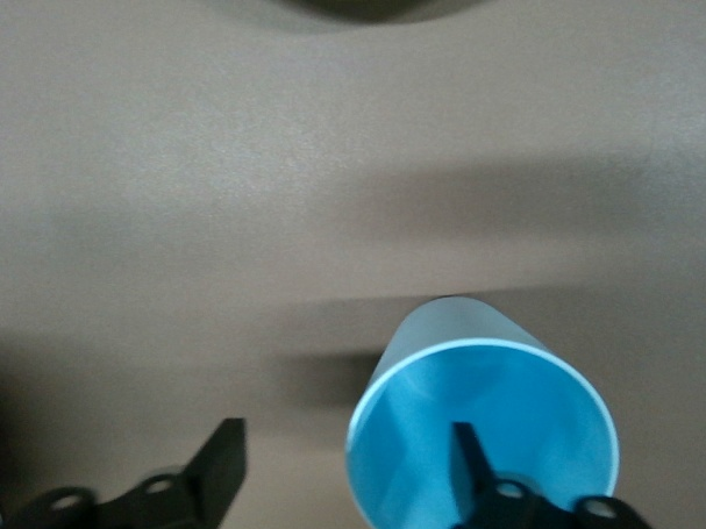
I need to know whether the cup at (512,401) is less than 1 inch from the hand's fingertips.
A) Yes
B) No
B
